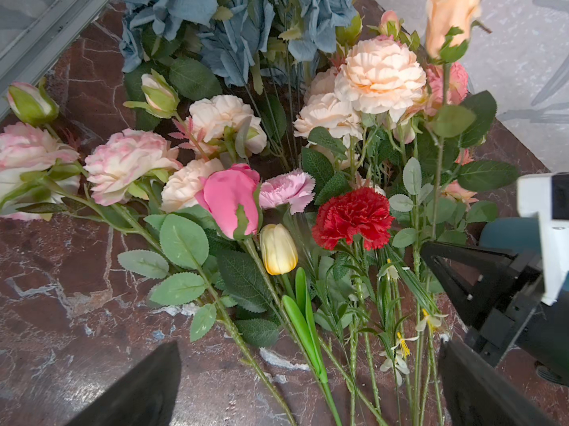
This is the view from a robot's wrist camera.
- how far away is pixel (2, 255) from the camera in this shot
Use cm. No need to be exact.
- ~25 cm
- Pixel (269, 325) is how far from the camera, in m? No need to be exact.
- ~0.27 m
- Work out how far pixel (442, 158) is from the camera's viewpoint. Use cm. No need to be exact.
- ~27 cm
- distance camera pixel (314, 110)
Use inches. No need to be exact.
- ~10 in
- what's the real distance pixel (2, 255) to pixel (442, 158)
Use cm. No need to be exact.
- ~41 cm
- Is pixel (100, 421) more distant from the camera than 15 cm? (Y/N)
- N
